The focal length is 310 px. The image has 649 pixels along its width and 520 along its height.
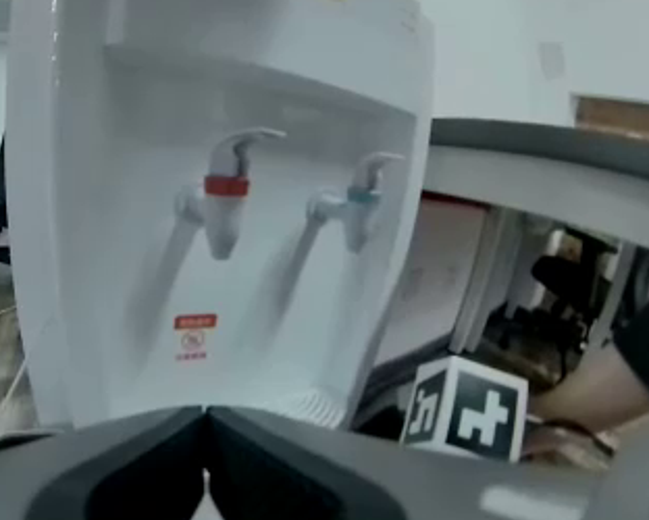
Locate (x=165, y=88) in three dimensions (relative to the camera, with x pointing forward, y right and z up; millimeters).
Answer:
(148, -83, 101)

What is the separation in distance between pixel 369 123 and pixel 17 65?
41.7cm

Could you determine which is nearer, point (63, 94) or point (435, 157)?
point (63, 94)

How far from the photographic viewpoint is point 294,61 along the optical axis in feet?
0.558

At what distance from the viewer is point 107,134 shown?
126mm

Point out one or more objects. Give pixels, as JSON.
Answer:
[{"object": "white water dispenser", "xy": [211, 134]}]

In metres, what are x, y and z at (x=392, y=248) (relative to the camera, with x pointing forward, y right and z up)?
(0.299, 0.061, 0.010)

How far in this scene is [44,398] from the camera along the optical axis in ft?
1.164

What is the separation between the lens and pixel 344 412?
324 mm

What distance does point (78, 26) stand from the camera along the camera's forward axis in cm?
9.1

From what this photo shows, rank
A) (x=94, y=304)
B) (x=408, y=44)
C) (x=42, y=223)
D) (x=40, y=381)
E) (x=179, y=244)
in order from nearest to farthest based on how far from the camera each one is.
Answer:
1. (x=94, y=304)
2. (x=179, y=244)
3. (x=408, y=44)
4. (x=42, y=223)
5. (x=40, y=381)

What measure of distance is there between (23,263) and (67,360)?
0.300 metres

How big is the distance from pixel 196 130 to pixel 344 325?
232 millimetres

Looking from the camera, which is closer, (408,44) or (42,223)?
(408,44)

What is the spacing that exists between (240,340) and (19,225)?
33.9 centimetres

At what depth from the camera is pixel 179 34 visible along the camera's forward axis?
123mm

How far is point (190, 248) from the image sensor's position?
0.645ft

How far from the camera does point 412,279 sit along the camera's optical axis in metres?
1.056
